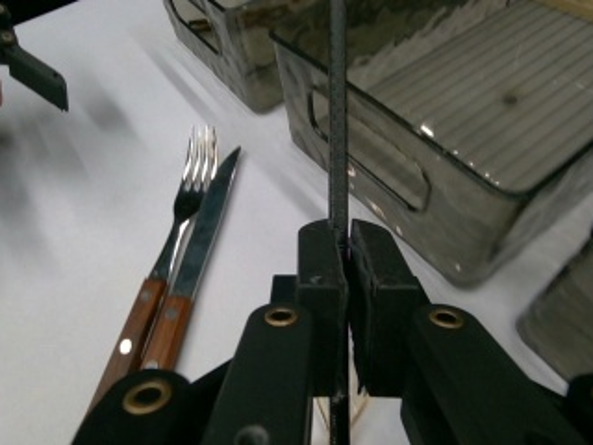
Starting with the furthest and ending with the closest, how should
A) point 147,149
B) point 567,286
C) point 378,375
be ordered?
point 147,149 → point 567,286 → point 378,375

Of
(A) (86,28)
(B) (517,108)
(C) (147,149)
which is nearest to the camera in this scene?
(B) (517,108)

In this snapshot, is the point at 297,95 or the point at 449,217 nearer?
the point at 449,217

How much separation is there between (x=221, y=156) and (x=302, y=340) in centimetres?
22.5

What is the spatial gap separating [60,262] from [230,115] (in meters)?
0.15

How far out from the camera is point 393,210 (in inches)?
8.00

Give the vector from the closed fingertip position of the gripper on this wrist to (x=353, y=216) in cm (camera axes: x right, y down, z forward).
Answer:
(2.2, -1.0, 11.6)

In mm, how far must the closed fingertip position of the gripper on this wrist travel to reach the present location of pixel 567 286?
87

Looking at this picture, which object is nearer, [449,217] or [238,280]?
[449,217]

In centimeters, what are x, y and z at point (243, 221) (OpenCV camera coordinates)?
(-3.1, -0.1, 23.7)

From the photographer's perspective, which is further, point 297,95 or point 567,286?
point 297,95

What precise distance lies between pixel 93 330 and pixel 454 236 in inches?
7.29

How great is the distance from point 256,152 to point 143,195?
7.8 cm

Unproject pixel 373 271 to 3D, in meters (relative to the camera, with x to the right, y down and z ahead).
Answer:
(0.015, 0.009, 0.077)

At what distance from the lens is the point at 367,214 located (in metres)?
0.23

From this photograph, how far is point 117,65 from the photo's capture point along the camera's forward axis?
1.160 ft

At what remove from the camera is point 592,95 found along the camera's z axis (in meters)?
0.26

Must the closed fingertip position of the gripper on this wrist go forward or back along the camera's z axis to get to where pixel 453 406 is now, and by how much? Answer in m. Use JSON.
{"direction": "back", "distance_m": 0.059}

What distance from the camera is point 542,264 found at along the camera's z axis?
0.20m

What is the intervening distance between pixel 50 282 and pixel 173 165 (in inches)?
4.01

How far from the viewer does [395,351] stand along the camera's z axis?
0.243 ft

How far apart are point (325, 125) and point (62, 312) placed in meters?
0.17

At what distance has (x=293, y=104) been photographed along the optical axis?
23.3cm

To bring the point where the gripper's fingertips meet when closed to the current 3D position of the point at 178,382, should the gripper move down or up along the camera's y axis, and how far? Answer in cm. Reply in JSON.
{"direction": "down", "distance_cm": 1.6}

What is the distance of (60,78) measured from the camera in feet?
0.83

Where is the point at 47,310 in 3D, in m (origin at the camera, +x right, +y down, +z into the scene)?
(-0.138, 0.049, 0.222)

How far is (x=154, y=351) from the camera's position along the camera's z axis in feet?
0.61
